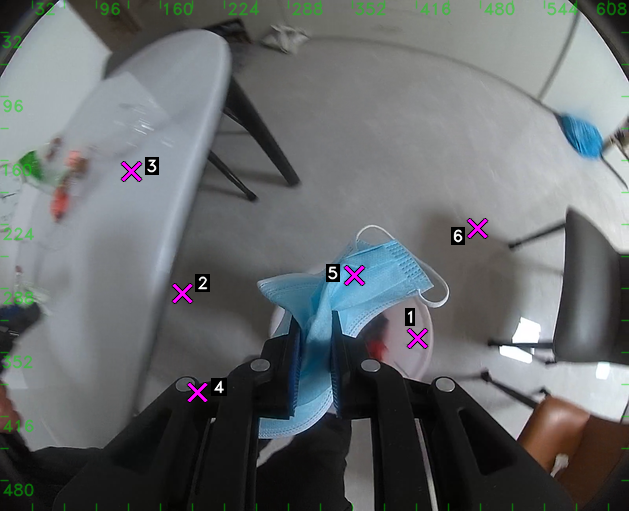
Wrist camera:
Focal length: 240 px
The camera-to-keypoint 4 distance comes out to 0.06 m.
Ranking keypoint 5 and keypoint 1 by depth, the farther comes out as keypoint 1.
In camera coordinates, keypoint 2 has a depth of 1.00 m.
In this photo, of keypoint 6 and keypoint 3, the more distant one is keypoint 6.
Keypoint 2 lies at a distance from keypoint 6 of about 1.33 m.
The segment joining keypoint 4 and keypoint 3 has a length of 0.30 m.
